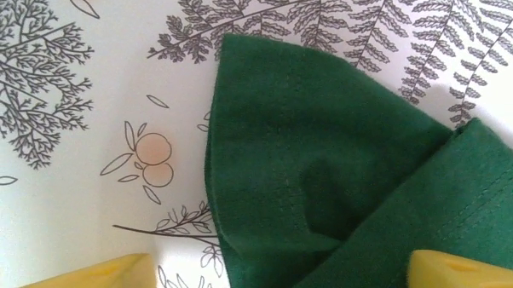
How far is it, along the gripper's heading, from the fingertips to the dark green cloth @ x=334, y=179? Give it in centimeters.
1.9 centimeters
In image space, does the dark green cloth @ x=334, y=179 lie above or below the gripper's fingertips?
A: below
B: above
B
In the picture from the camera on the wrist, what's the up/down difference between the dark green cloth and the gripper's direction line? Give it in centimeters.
up: 1.7 centimeters
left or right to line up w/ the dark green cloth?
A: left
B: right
B
